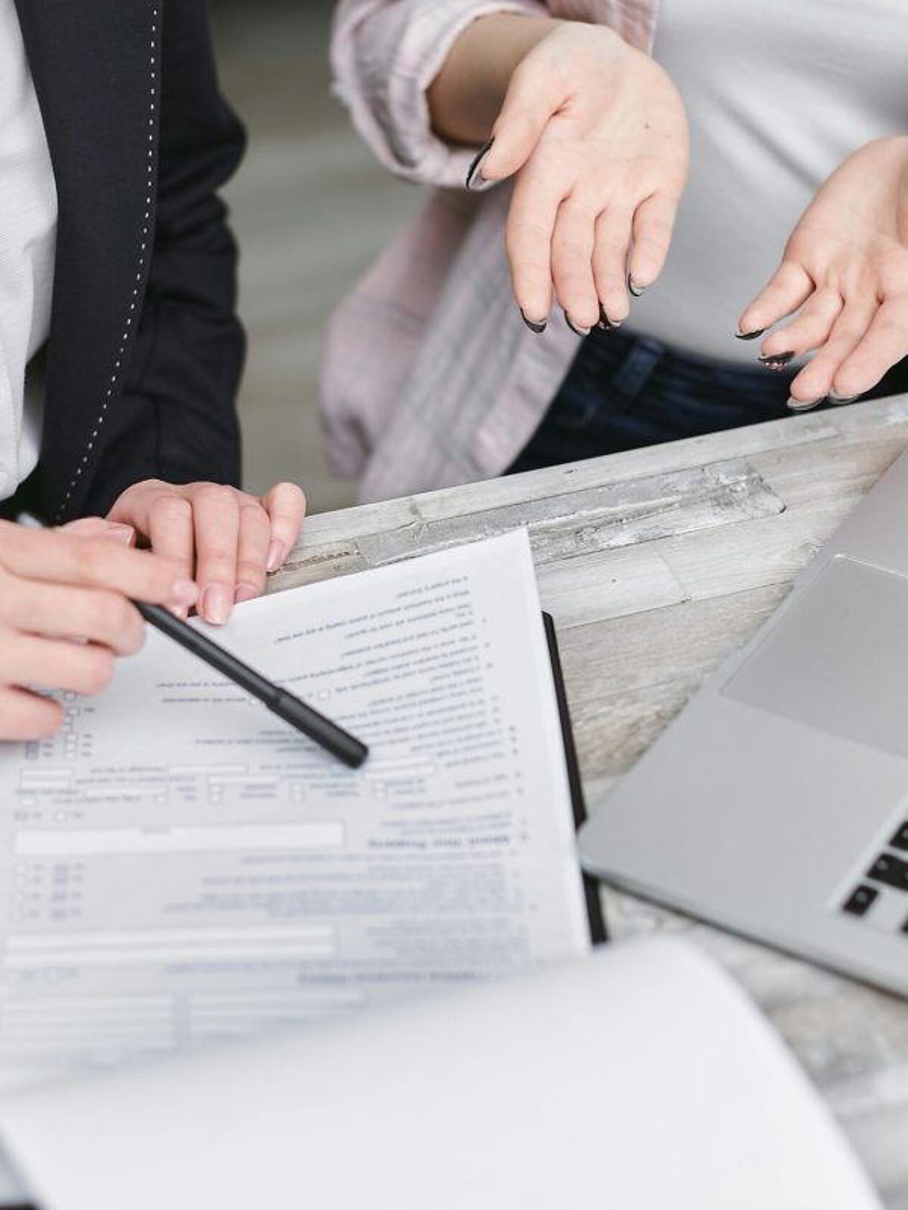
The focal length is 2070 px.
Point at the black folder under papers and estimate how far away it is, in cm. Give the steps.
Pixel: (575, 781)
Edges: (548, 614), (600, 944)
Size in the image = sqrt((600 - 548)^2 + (944 - 614)^2) = 334 px
Actual size: about 11.2 cm
Distance = focal length * actual size / size in the image = 2070 * 11.2 / 334 = 69.4 cm
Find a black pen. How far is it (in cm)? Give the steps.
Pixel: (253, 682)
Edges: (23, 519), (362, 761)
Size in the image = sqrt((362 - 23)^2 + (761 - 519)^2) = 417 px
Actual size: about 15.0 cm
Distance = focal length * actual size / size in the image = 2070 * 15.0 / 417 = 74.5 cm
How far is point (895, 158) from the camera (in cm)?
95.6
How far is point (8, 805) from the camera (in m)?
0.738
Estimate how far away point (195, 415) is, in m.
1.046
